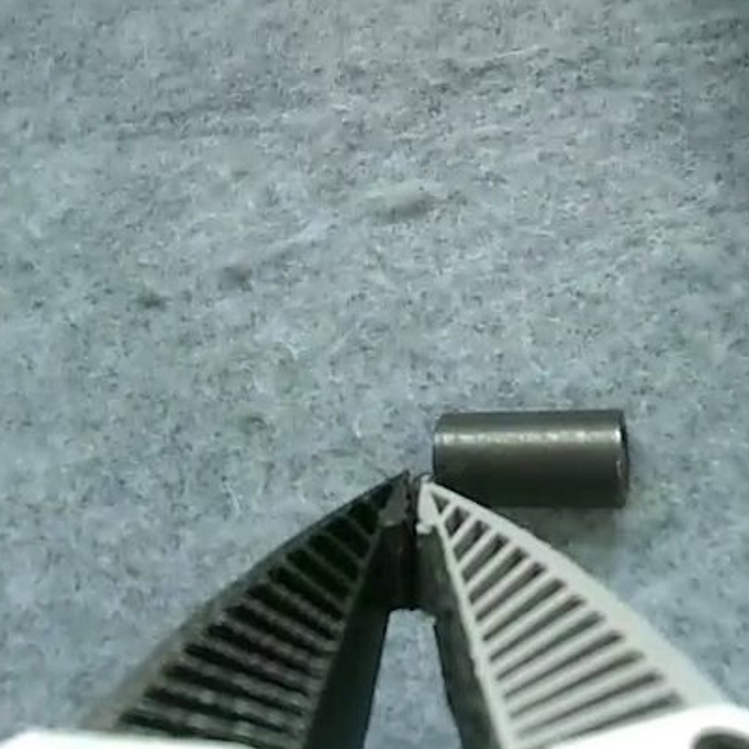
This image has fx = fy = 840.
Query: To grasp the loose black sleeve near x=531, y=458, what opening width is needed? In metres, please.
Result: 0.017 metres
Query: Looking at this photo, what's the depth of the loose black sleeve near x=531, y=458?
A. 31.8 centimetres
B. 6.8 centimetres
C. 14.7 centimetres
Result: C
